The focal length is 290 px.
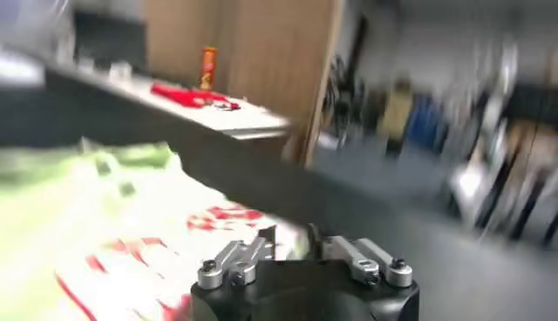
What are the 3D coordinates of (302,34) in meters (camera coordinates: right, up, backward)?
(0.076, 0.475, -1.038)

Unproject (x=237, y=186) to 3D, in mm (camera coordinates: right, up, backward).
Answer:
(-61, -29, -403)

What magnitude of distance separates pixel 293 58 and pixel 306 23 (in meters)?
0.36

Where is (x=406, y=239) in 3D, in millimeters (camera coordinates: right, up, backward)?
(111, -65, -253)

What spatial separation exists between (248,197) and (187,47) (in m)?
1.45

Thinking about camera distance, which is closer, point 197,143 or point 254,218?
point 254,218

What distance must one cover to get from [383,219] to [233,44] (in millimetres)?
1361

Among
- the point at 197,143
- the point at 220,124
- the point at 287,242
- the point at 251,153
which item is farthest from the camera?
the point at 220,124

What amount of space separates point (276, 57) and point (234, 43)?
0.734 feet

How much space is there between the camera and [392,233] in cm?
26.3

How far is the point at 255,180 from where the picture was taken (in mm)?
410

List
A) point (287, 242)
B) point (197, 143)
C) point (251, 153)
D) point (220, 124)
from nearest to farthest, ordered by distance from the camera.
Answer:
point (287, 242), point (251, 153), point (197, 143), point (220, 124)

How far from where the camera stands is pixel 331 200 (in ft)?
1.09

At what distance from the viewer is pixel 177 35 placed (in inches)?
60.00

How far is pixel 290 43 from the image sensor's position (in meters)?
1.35

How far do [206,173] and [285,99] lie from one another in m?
0.81

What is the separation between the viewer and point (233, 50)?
1.44m

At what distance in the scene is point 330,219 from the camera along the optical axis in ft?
0.98

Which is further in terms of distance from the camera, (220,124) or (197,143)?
(220,124)

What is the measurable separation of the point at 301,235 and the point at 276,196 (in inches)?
3.44

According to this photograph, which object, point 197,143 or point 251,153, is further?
point 197,143

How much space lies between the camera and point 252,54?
4.679 ft

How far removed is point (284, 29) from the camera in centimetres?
133.4
